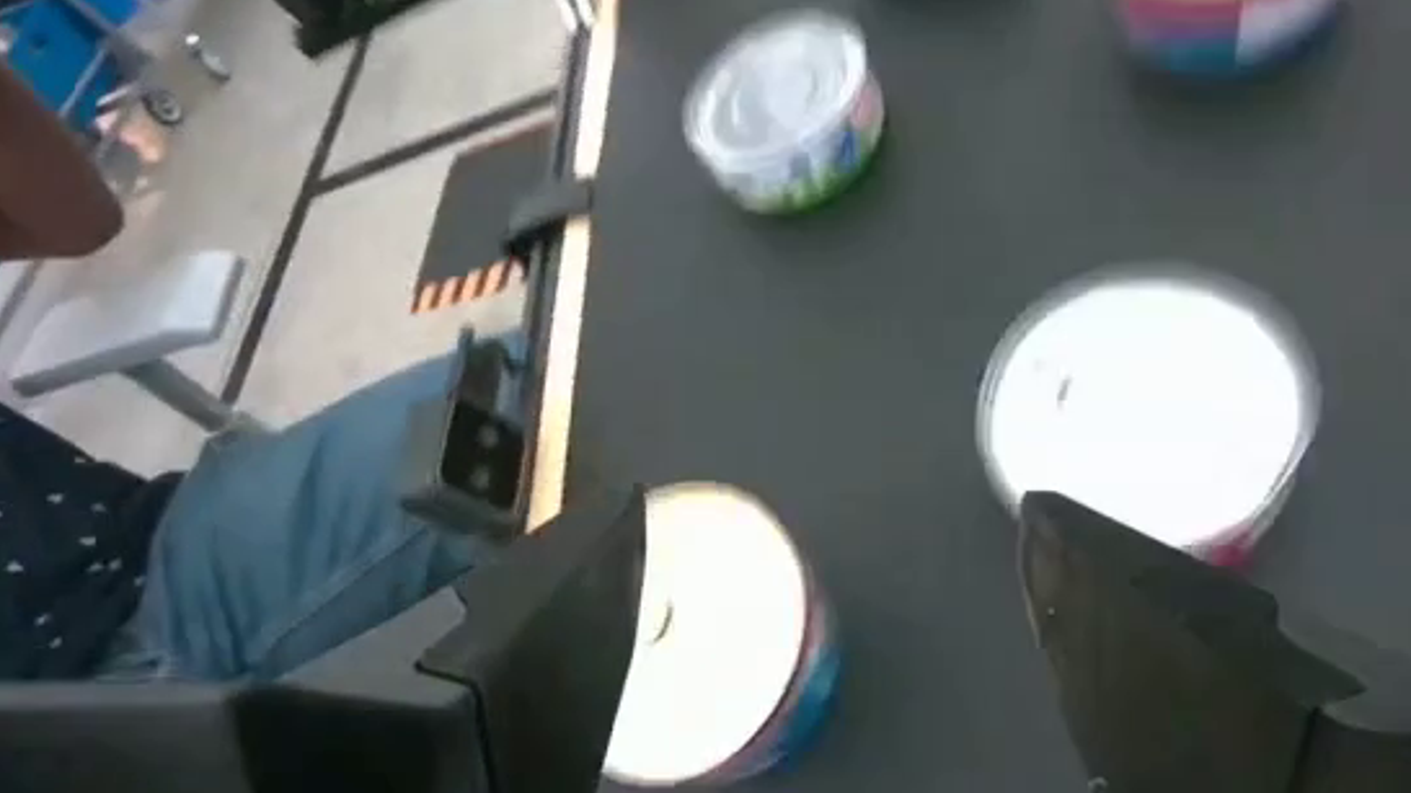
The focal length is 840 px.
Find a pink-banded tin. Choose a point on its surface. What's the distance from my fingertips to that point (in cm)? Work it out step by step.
Where the fingertips would meet: pixel (841, 517), depth ≈ 10.9 cm
Pink-banded tin: pixel (732, 683), depth ≈ 23.3 cm
Forward = object depth - fingertip depth = 23.3 - 10.9 = 12.4 cm
Right of the fingertips ≈ -1.8 cm
Down from the fingertips ≈ 6.7 cm
Distance = sqrt(forward^2 + right^2 + down^2) = sqrt(12.4^2 + (-1.8)^2 + 6.7^2) = 14.2 cm
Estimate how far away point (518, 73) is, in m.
2.220
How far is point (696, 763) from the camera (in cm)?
22.5
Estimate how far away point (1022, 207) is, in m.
0.320
